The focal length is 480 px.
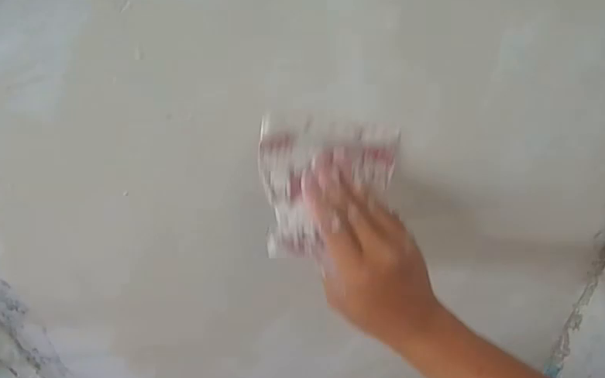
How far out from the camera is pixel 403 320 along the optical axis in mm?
361

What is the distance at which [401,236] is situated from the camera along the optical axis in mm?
375

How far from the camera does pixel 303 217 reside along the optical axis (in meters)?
0.382

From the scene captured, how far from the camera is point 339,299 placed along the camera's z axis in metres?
0.377

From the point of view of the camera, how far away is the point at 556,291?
71.9 cm

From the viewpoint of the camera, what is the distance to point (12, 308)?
0.363 metres

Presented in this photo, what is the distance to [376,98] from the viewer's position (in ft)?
1.281

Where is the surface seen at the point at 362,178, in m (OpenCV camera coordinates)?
(0.050, -0.009, 0.399)

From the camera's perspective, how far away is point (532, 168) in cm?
52.7

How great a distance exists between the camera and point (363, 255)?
361mm

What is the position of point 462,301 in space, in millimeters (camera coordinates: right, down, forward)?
(222, 151, 620)
